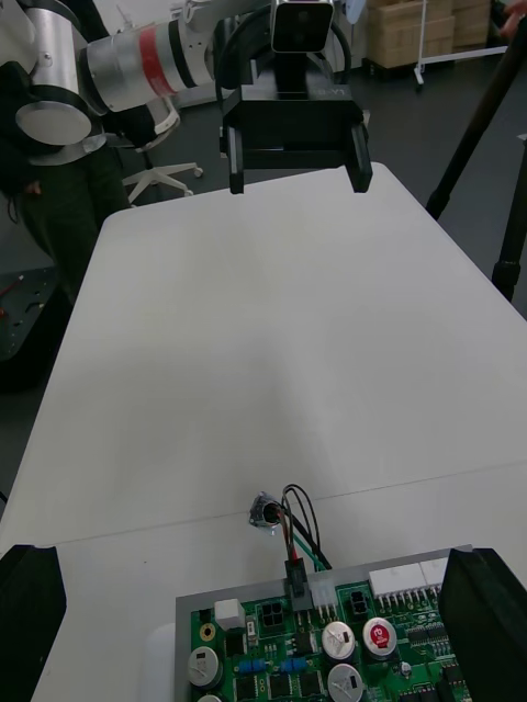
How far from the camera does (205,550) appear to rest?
445mm

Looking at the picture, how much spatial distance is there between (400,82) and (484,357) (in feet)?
15.848

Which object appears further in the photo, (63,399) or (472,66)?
(472,66)

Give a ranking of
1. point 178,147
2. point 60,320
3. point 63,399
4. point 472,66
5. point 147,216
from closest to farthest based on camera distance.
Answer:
1. point 63,399
2. point 147,216
3. point 60,320
4. point 178,147
5. point 472,66

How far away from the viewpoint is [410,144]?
10.406 feet

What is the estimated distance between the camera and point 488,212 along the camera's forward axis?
233.5 centimetres

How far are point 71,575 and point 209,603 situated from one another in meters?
0.251

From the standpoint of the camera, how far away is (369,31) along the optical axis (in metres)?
4.418

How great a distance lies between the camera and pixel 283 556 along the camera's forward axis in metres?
0.427

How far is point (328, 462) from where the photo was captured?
496 mm

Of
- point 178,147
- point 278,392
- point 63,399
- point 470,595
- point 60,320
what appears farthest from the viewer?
point 178,147

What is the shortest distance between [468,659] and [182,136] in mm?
4466

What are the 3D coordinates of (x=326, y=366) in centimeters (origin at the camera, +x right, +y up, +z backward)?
(9.7, -2.1, -60.7)

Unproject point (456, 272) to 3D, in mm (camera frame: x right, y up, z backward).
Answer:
(329, 132, -711)

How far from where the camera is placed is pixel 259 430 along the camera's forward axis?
546 mm

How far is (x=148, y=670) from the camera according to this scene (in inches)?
14.60

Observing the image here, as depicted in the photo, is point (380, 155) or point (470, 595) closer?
point (470, 595)

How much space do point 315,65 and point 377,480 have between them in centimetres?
41.0

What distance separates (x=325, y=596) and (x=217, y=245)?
0.770m

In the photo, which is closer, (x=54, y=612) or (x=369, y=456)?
(x=54, y=612)

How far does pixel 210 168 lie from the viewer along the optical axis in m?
3.291

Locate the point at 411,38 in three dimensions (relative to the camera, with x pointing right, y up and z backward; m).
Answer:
(1.484, 3.029, -4.116)

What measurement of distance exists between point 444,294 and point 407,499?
0.362 m
